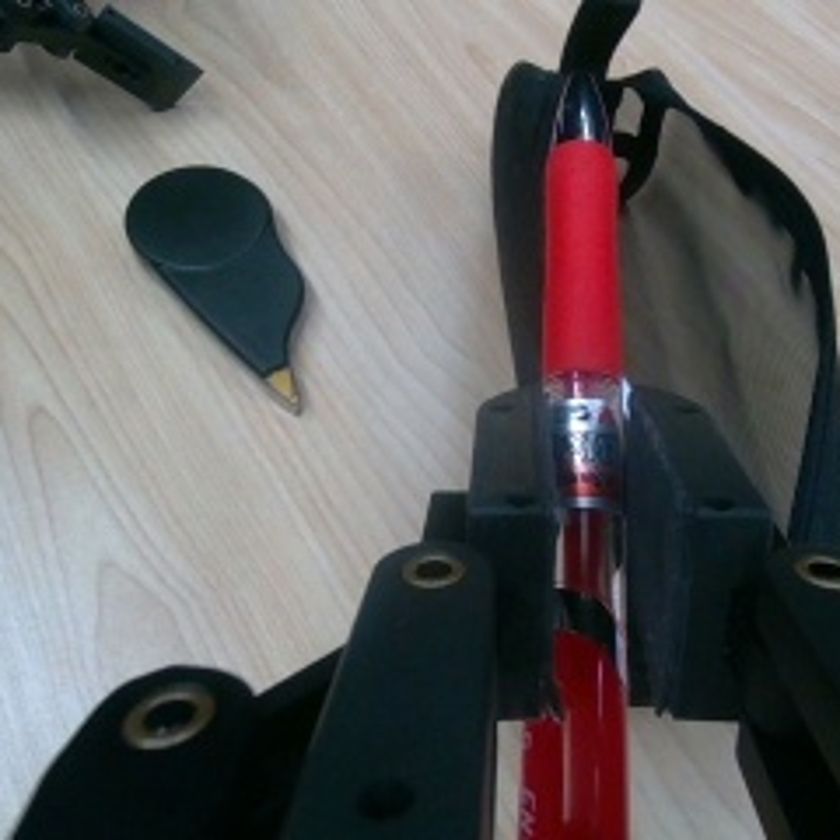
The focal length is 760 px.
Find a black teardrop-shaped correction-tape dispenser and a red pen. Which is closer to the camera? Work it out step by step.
Black teardrop-shaped correction-tape dispenser: at (197, 218), depth ≈ 26.2 cm
Red pen: at (575, 764), depth ≈ 8.7 cm
Depths: 8.7 < 26.2
Closer: red pen
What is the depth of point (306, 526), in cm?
22.9
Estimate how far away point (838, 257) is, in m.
0.316
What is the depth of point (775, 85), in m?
0.370
